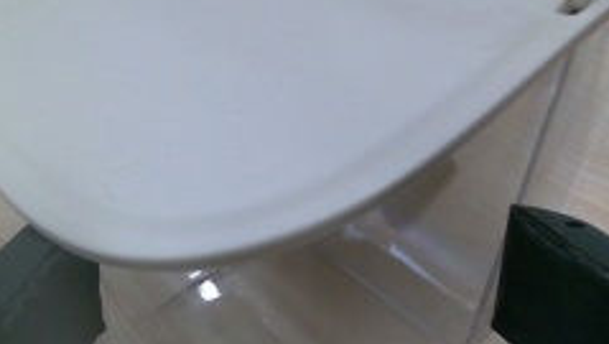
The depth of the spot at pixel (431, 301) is 200 mm.
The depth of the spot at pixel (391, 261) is 214 mm.
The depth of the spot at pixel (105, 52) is 109 mm.
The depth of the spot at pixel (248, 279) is 212 mm.
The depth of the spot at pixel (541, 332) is 92 mm.
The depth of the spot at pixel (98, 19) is 124 mm.
